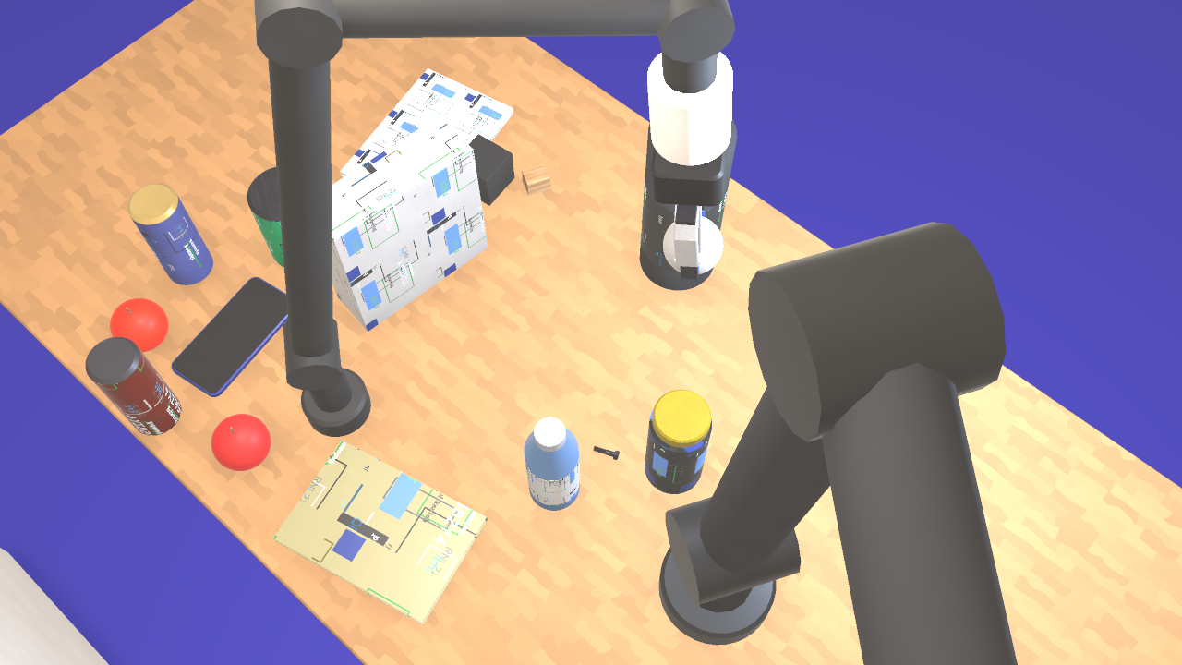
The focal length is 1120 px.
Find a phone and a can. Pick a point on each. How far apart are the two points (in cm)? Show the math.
Phone: at (233, 337), depth: about 125.0 cm
Can: at (133, 385), depth: about 110.6 cm
Difference in the image plane: about 7.0 cm
Depth difference = 125.0 - 110.6 = 14.4 cm
Total distance = sqrt(difference in the image plane^2 + depth difference^2) = sqrt(7.0^2 + 14.4^2) = 16.0 cm
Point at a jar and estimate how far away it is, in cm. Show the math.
Location: (677, 441)
Opposite edges: (647, 438), (708, 445)
Apparent size = sqrt((708 - 647)^2 + (445 - 438)^2) = 61 px
Actual size: about 5.8 cm
Depth = focal length * actual size / apparent size = 1120 * 5.8 / 61 = 106.5 cm
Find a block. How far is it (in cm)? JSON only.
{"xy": [491, 168], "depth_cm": 130.9}
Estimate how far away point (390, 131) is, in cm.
138.6
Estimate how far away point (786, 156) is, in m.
2.352
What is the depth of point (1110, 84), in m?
2.444
